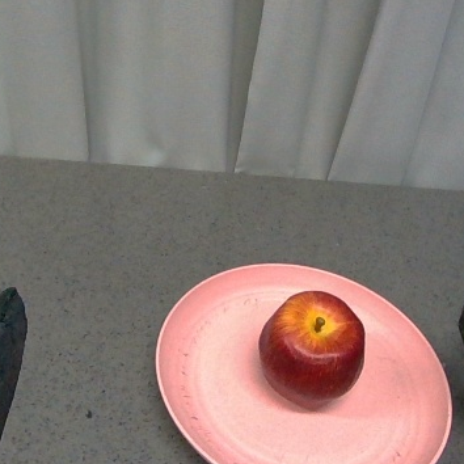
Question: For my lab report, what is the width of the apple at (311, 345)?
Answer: Best guess: 8.1 centimetres.

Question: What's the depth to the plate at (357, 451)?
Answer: Roughly 37.6 centimetres.

